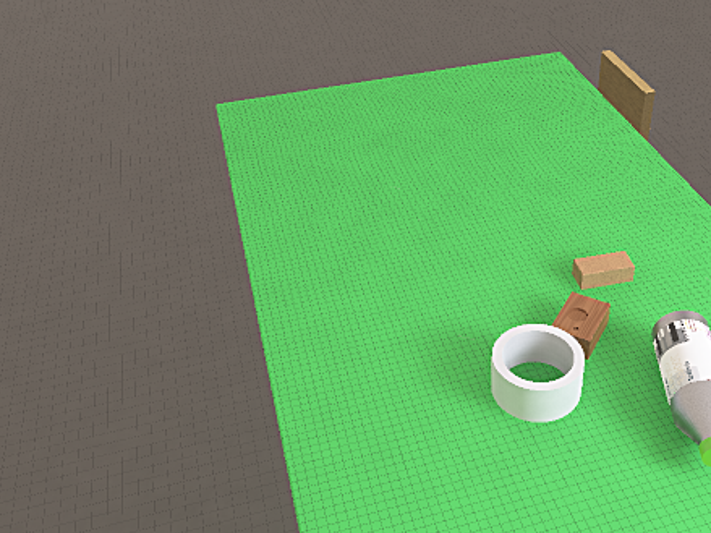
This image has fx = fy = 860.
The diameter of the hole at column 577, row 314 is 2.3 cm.
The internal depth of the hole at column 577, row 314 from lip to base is 0.4 cm.
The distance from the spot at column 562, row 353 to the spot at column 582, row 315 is 6.9 cm.
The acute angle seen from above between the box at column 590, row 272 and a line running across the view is 9 degrees.
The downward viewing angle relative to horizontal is 39 degrees.
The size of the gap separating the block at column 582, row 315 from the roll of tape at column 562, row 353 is 1.5 cm.
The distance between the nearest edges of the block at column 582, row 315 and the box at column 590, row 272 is 4.0 cm.
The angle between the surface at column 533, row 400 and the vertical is 0 degrees.
